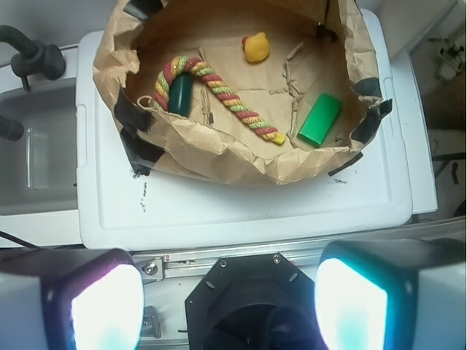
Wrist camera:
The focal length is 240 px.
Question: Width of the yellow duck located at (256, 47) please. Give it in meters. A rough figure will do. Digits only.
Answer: 0.03

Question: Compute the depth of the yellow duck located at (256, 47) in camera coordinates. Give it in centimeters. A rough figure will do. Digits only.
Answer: 28

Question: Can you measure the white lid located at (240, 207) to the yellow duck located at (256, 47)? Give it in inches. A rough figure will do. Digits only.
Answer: 8

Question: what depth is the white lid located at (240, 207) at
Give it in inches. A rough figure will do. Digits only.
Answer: 11

